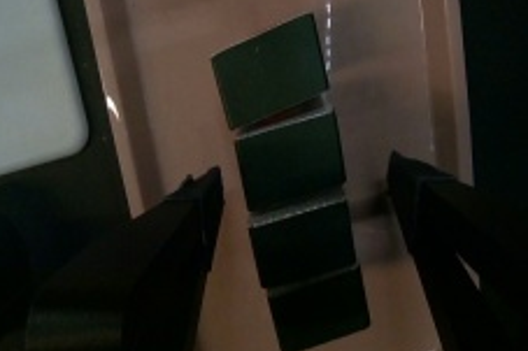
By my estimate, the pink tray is 6 inches from the camera.
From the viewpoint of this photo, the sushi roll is 5 inches away.
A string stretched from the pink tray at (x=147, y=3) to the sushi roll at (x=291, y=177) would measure 3 inches.
